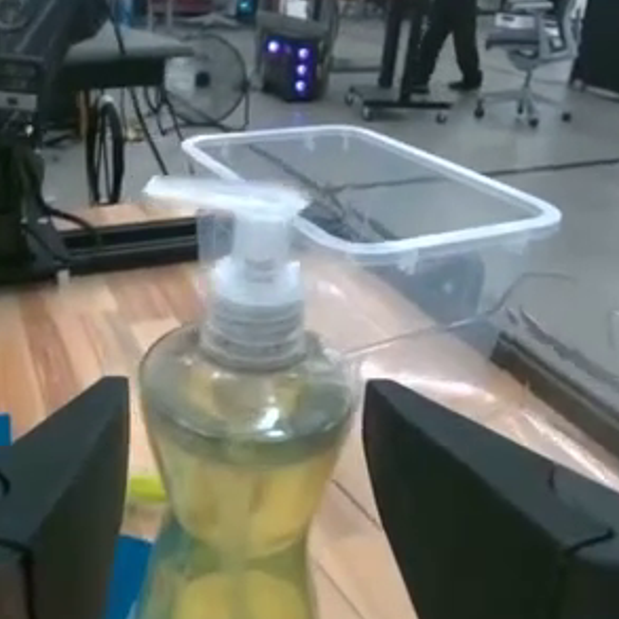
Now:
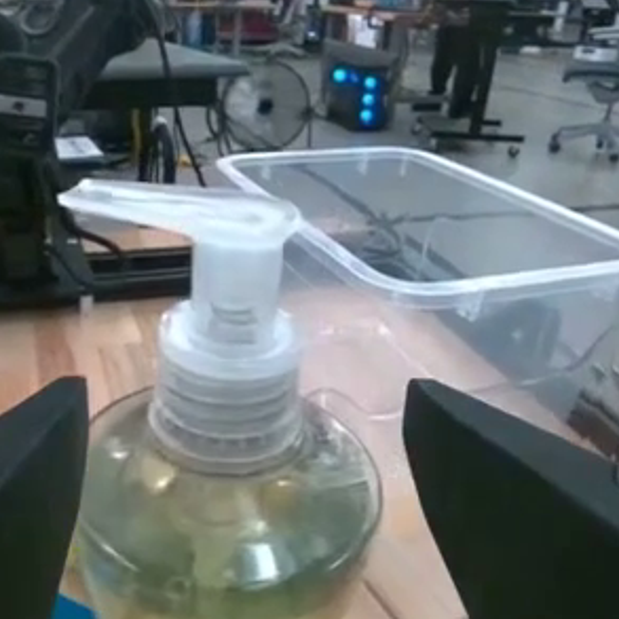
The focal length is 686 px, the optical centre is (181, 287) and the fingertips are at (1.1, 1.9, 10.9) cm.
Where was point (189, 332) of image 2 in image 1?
[230, 277]
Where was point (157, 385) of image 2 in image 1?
[210, 314]
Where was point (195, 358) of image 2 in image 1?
[237, 292]
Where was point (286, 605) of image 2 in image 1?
[297, 452]
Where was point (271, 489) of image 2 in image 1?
[285, 380]
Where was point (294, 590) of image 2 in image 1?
[302, 444]
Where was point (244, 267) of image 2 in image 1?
[267, 232]
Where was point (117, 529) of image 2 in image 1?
[187, 410]
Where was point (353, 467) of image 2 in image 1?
[338, 373]
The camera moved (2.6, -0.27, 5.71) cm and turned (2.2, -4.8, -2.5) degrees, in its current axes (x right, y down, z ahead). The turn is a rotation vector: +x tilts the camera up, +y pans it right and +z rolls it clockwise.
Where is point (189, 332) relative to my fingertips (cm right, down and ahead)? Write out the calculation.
Match in image 1: (230, 277)
Lens distortion: small
Corrected for the turn = (230, 277) rotated by (-2.2, 4.8, 2.5) degrees = (288, 307)
Parallax in x = 288 - 189 = 99 px
Pixels from centre = 288 - 181 = 107 px
Depth = (focal length × move right - pixels from centre × move ahead) / parallax = (686 × 2.6 - 107 × 5.71) / 99 = (1783.6 - 610.97) / 99 = 1172.63 / 99 = 11.8 cm
Right of the camera = (x - centre x) × depth / focal length = (189 - 181) × 11.8 / 686 = 0.1 cm
Down from the camera = (y - centre y) × depth / focal length = (332 - 287) × 11.8 / 686 = 0.8 cm
Offset = (right, down, depth) - fingertips = (0.1, 0.8, 11.8) - (1.1, 1.9, 10.9) = (-1.0, -1.1, 0.9) cm
Is that point where the fingertips would close? maybe
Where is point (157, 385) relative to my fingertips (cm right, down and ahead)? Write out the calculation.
Match in image 1: (210, 314)
Lens distortion: small
Corrected for the turn = (210, 314) rotated by (-2.2, 4.8, 2.5) degrees = (266, 343)
Parallax in x = 266 - 157 = 109 px
Pixels from centre = 266 - 181 = 85 px
Depth = (focal length × move right - pixels from centre × move ahead) / parallax = (686 × 2.6 - 85 × 5.71) / 109 = (1783.6 - 485.35) / 109 = 1298.25 / 109 = 11.9 cm
Right of the camera = (x - centre x) × depth / focal length = (157 - 181) × 11.9 / 686 = -0.4 cm
Down from the camera = (y - centre y) × depth / focal length = (385 - 287) × 11.9 / 686 = 1.7 cm
Offset = (right, down, depth) - fingertips = (-0.4, 1.7, 11.9) - (1.1, 1.9, 10.9) = (-1.5, -0.2, 1.0) cm
Is that point where the fingertips would close? maybe
